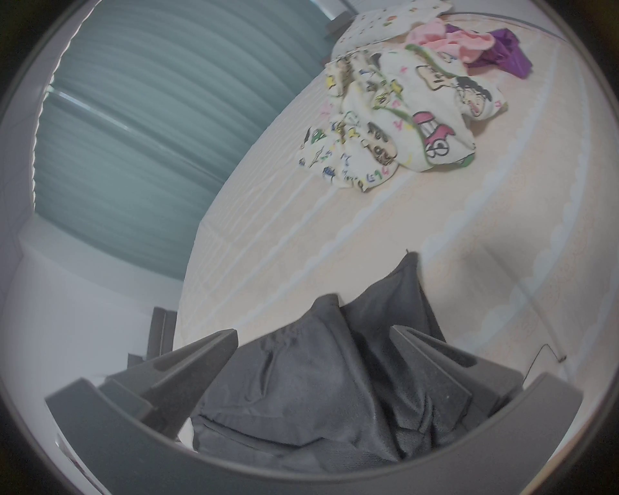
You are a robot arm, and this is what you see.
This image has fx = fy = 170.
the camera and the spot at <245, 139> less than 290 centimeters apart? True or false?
true

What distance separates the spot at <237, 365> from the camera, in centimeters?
approx. 21.7 centimeters

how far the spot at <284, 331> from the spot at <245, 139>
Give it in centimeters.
approx. 149.3 centimeters

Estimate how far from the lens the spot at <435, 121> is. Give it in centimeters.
approx. 9.6 centimeters

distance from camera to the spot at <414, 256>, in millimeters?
approx. 125 millimeters

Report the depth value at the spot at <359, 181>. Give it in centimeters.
approx. 18.3 centimeters

